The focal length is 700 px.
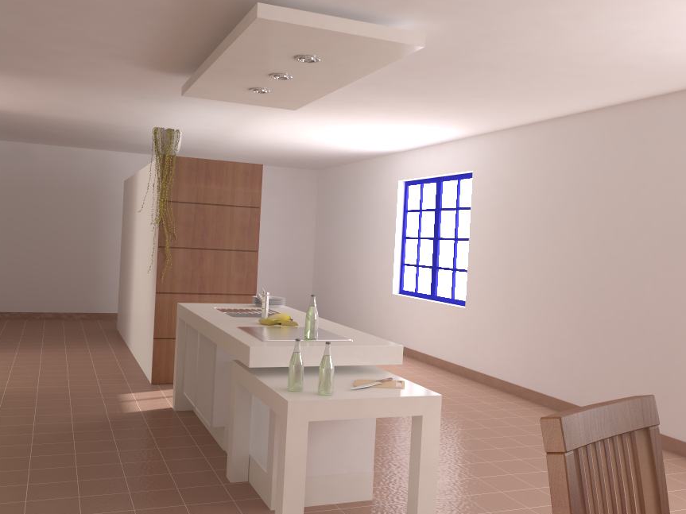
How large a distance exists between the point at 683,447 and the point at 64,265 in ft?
27.8

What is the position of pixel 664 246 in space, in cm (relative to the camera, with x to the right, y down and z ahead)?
(227, -7, 496)

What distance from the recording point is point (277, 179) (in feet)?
37.4

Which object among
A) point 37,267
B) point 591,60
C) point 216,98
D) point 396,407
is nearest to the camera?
point 396,407

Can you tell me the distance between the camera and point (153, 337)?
6.15 meters

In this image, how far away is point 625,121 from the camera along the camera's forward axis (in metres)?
5.35

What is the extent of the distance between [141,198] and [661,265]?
5.14m

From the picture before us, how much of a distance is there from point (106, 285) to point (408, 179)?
487 cm

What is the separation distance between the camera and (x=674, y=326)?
15.9 feet

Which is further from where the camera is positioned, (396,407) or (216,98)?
(216,98)

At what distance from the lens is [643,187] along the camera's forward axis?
5163 millimetres

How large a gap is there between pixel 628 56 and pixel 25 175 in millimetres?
8542

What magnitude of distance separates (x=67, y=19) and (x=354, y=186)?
255 inches

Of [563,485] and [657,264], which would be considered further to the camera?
[657,264]

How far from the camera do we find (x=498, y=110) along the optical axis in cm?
591

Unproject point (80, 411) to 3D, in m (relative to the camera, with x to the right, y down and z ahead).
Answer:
(-1.90, 1.12, 5.14)

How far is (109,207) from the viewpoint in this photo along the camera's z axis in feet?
34.3

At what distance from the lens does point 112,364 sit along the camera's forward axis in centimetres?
700

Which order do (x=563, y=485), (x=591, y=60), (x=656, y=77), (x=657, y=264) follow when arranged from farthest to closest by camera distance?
(x=657, y=264) > (x=656, y=77) > (x=591, y=60) > (x=563, y=485)

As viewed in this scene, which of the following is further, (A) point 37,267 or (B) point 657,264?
(A) point 37,267

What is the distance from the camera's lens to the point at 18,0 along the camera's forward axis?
12.2 ft

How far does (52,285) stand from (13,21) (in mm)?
6755

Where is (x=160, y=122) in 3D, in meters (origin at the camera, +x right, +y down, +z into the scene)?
(-1.95, -1.43, 7.53)
